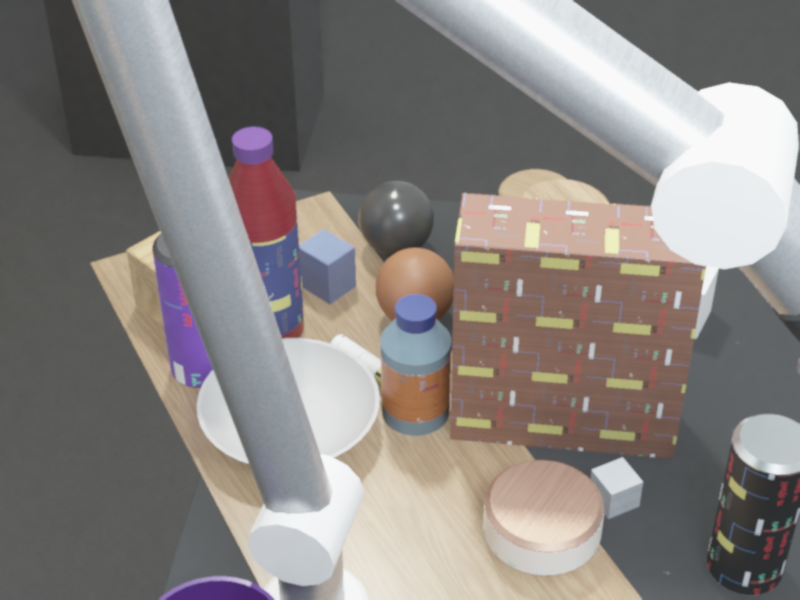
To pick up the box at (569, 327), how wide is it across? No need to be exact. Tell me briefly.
Something like 0.17 m.

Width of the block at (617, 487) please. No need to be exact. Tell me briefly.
It's about 0.03 m across.

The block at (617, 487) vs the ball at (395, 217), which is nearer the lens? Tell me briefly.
The block is the nearer one.

